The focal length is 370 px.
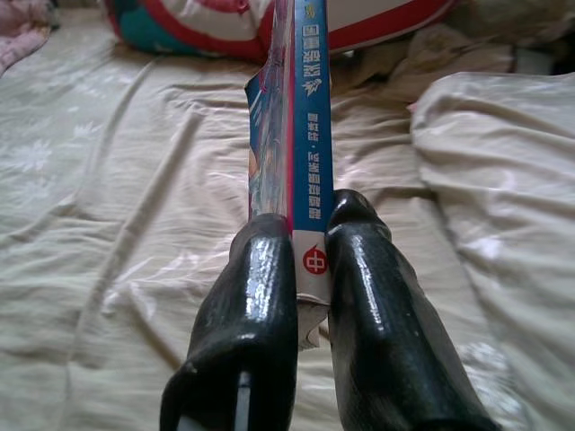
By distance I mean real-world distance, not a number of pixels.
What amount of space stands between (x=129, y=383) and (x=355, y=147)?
0.451 metres

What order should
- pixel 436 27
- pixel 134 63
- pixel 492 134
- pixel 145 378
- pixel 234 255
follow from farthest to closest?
pixel 134 63, pixel 436 27, pixel 492 134, pixel 145 378, pixel 234 255

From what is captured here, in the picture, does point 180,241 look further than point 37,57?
No

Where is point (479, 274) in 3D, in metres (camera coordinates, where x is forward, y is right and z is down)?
(0.347, 0.194, 0.060)

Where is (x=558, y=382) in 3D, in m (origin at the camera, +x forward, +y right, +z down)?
(0.248, 0.195, 0.119)

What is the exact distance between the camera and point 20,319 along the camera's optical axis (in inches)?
14.04

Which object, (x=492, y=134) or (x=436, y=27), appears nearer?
(x=492, y=134)

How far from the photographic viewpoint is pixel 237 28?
2.624ft

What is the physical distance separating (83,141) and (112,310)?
39.0cm

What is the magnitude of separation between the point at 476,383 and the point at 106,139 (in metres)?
0.634

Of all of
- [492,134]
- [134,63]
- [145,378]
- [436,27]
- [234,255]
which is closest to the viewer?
[234,255]

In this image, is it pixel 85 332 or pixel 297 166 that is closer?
pixel 297 166

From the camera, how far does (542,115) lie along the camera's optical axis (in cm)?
42.4

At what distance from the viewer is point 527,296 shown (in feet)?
0.949

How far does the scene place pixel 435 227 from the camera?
439 mm

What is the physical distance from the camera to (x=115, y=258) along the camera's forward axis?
0.415m

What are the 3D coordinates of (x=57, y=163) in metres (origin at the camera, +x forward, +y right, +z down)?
(0.573, -0.359, -0.079)

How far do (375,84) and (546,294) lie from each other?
0.558m

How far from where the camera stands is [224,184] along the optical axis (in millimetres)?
520

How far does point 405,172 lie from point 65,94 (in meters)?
0.722

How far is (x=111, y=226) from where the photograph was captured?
0.460 metres

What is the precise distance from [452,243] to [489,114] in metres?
0.179

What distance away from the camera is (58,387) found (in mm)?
306
